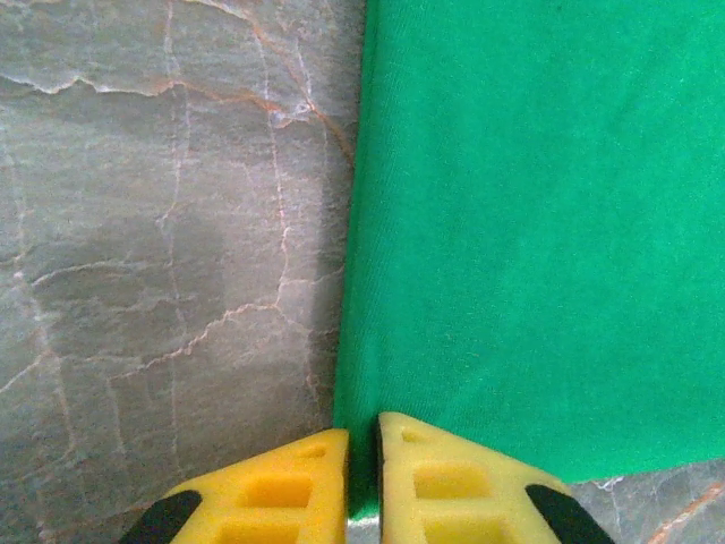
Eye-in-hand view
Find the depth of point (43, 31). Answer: ~76mm
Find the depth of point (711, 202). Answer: ~139mm
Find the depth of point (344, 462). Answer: ~73mm
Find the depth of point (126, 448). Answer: ~81mm
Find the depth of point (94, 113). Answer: ~79mm
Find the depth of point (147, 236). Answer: ~82mm
